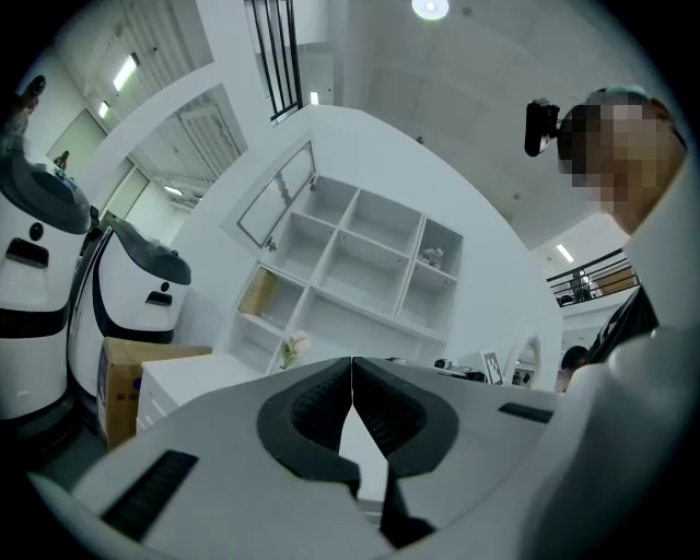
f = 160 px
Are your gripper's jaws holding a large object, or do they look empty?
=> They look empty
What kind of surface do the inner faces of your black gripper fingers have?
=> A textured, ridged surface
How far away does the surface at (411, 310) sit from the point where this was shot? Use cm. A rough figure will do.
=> 97
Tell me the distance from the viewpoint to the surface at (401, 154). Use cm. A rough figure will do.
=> 142
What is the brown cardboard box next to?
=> The cardboard box is next to a white set of drawers, in front of a black-and-white machine.
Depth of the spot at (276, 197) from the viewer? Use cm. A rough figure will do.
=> 66
